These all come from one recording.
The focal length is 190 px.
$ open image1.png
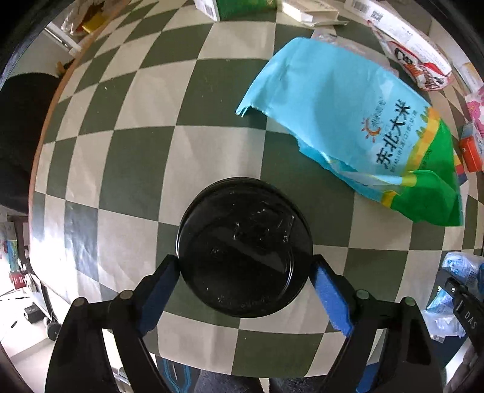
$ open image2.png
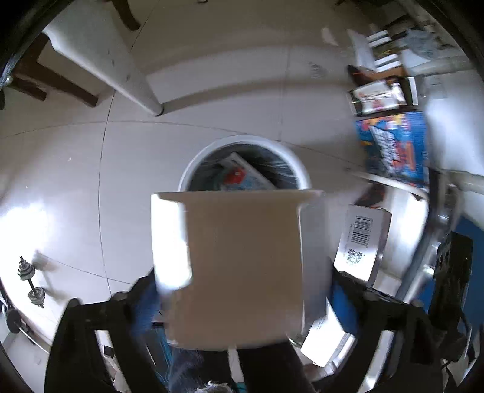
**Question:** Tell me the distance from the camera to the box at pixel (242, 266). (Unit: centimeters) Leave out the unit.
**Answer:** 8.1

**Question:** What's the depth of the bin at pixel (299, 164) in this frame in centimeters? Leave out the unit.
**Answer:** 32.9

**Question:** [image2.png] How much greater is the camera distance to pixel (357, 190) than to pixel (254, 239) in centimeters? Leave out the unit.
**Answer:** 60.9

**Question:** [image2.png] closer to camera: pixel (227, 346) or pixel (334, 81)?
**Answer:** pixel (227, 346)

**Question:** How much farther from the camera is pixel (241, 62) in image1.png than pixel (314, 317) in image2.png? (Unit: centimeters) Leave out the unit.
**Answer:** 9.1

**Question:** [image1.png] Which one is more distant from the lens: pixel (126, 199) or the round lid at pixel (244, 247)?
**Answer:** pixel (126, 199)

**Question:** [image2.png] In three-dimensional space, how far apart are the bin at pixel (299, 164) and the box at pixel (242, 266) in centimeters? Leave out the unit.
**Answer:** 28.8

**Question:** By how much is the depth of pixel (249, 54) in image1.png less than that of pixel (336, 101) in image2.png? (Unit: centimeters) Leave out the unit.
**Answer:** 41.9

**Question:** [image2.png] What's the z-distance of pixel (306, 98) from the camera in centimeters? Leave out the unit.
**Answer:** 56.7

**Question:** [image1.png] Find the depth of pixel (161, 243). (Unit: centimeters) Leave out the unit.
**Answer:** 17.4

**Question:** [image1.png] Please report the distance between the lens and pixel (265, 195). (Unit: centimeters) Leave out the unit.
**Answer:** 11.6

